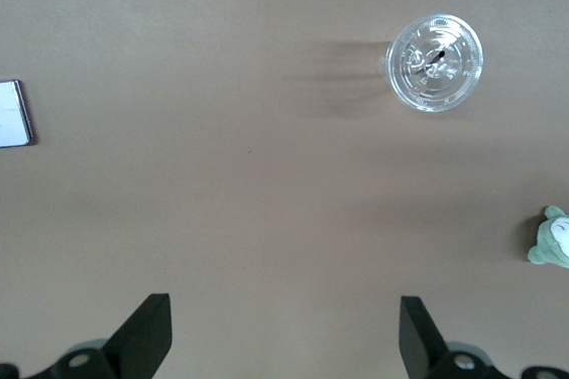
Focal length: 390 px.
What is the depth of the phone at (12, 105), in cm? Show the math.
True size ≈ 8.8 cm
Edge pixels: (12, 80), (12, 146)
Size in pixels = 146 − 80 = 66 px
Distance from the camera = focal length × true size / size in pixels = 390 × 8.8 / 66 = 52.0 cm
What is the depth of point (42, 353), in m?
0.620
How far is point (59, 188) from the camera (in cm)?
55.4
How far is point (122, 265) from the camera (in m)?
0.589
